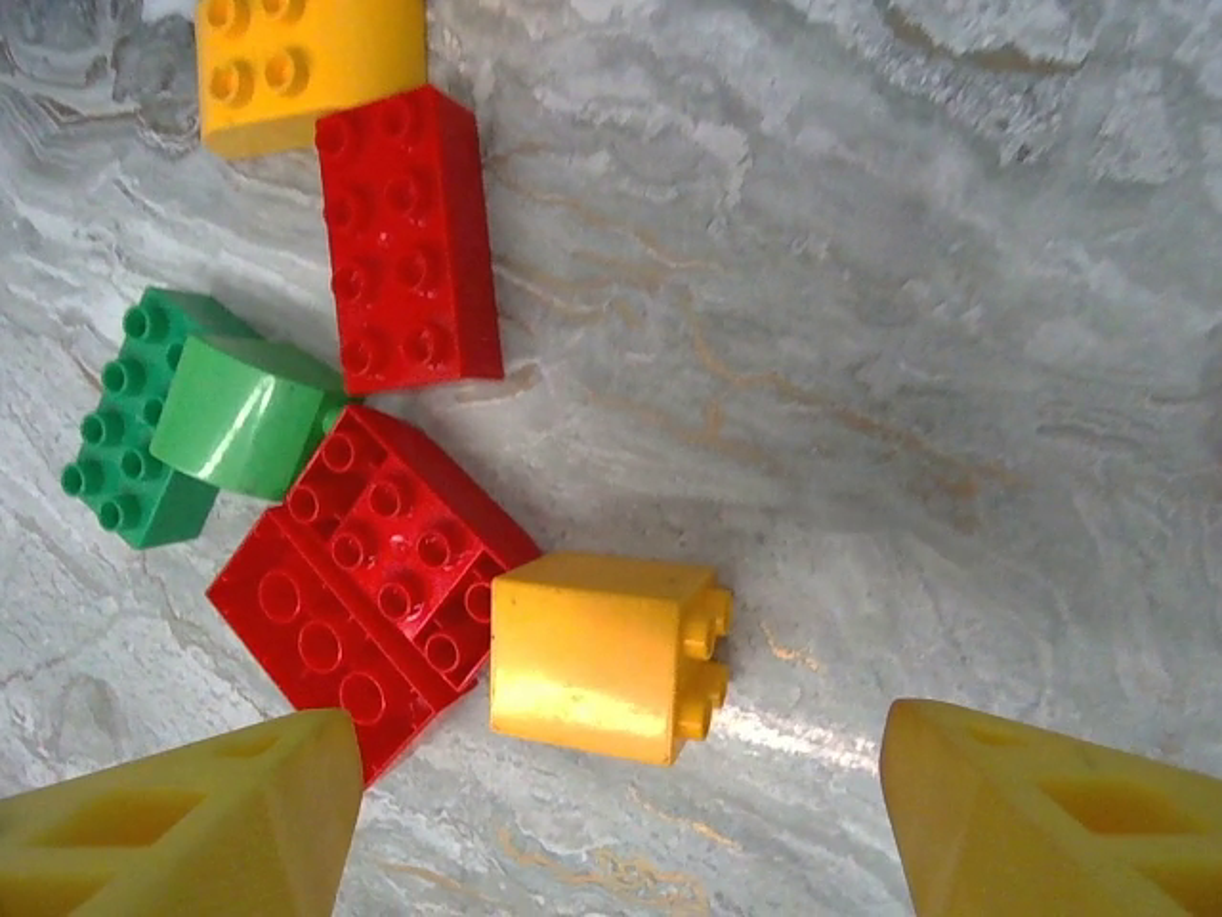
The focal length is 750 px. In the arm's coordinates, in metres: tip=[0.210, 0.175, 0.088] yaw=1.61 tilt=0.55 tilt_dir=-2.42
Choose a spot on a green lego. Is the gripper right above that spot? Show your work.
Green lego: pixel (252, 405)
Where the gripper would land: (714, 641)
Error right in the picture: about -0.107 m
Error up in the picture: about 0.047 m
Picture right, in the arm's axes = (cos(yaw), sin(yaw)) = (cos(1.61), sin(1.61)) = (-0.039, 0.999)
Picture up, in the arm's axes = (-sin(yaw), cos(yaw)) = (-0.999, -0.039)
Move = error right * picture right + error up * picture up = -0.107 * (-0.039, 0.999) + 0.047 * (-0.999, -0.039) = (-0.043, -0.109) m
Goal = tip + move = (0.210, 0.175) + (-0.043, -0.109) = (0.167, 0.066) m
Distance to move = sqrt((-0.043)^2 + (-0.109)^2) = 0.117 m
Lined up (within 0.02 m)? 0.117 >= 0.02, so no
